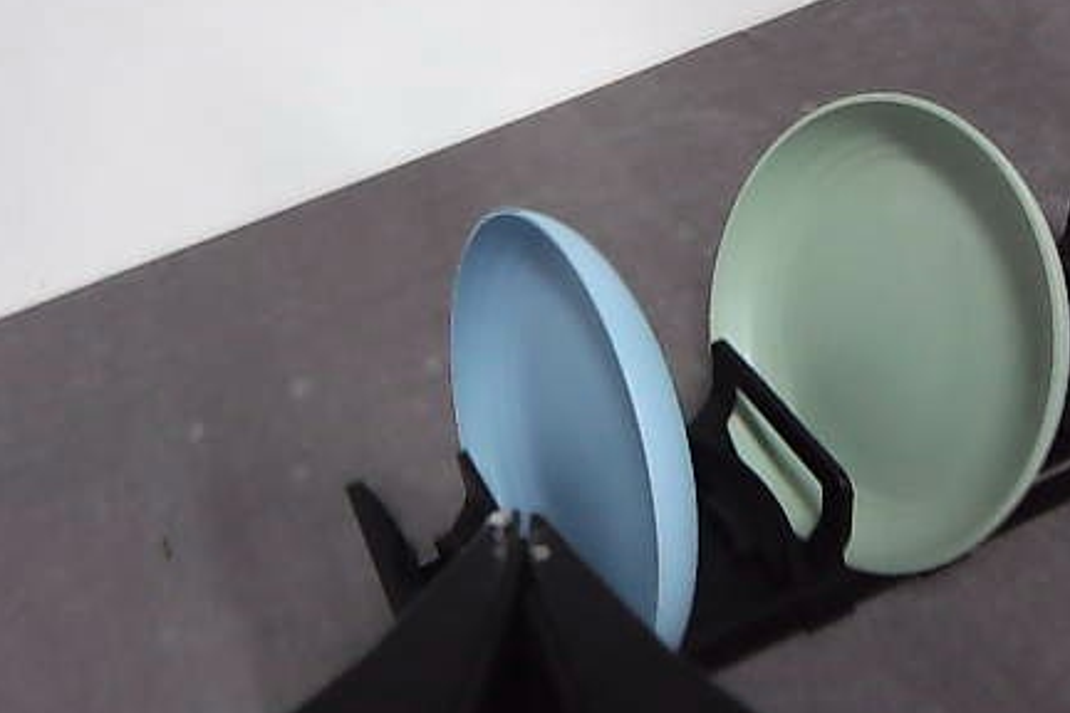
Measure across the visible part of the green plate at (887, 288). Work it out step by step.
True size: about 19.0 cm
Opposite edges: (791, 131), (1014, 502)
Apparent size = sqrt((1014 - 791)^2 + (502 - 131)^2) = 433 px
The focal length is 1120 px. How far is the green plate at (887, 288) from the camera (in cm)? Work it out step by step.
Depth = focal length * true size / apparent size = 1120 * 19.0 / 433 = 49.1 cm
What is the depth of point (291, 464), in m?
0.618
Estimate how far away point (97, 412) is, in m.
0.680
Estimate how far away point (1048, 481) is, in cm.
49.3
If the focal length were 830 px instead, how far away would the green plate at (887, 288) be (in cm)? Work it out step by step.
Depth = focal length * true size / apparent size = 830 * 19.0 / 433 = 36.4 cm
